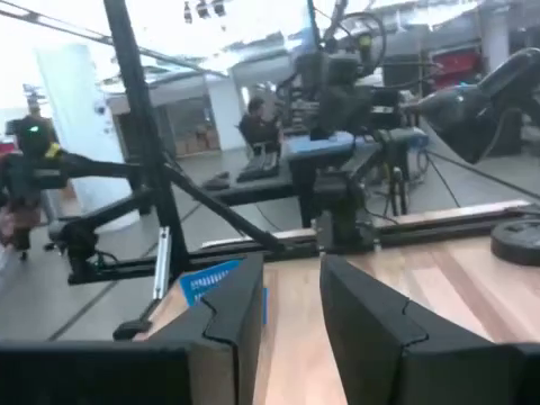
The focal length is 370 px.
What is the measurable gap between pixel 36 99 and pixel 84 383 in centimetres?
496.7

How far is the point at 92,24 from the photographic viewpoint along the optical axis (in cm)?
393.8

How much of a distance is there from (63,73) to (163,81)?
122.3cm

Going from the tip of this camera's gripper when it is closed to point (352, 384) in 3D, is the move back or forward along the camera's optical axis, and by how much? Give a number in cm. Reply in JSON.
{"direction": "back", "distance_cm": 2.8}

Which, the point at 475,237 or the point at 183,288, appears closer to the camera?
the point at 183,288

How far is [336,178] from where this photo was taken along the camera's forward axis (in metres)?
0.71

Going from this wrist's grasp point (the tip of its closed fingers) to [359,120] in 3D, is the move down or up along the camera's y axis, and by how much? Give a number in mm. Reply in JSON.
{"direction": "up", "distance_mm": 141}

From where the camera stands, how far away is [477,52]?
4.08 meters

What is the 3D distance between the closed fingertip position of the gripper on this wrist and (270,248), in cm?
66.0

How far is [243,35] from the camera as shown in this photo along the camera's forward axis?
14.077ft

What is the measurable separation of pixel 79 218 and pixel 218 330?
0.85 meters

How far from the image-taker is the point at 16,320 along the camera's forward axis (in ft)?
8.36

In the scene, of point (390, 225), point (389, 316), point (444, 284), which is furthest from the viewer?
point (390, 225)

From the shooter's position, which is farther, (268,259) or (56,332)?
(56,332)

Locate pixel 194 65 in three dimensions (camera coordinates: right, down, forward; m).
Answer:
(-0.913, -1.634, 4.336)

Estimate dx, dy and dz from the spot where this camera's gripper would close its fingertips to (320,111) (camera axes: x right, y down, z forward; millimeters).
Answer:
(68, -155, 445)

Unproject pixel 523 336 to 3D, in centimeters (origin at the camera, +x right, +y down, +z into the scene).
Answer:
(29.3, 15.6, 42.8)

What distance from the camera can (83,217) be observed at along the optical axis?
2.637ft

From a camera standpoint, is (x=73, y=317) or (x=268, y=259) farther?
(x=73, y=317)

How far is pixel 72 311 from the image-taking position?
2556 mm

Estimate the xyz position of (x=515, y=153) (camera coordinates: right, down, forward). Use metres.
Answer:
(2.523, -0.503, 3.817)

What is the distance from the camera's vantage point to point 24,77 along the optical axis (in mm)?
3958

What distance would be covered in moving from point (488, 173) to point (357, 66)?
11.658ft

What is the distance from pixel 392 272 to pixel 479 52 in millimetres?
4412

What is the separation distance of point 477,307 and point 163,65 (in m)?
4.50

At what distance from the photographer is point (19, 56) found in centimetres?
389.2

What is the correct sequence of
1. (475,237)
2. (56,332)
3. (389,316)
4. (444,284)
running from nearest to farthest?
(389,316)
(444,284)
(475,237)
(56,332)
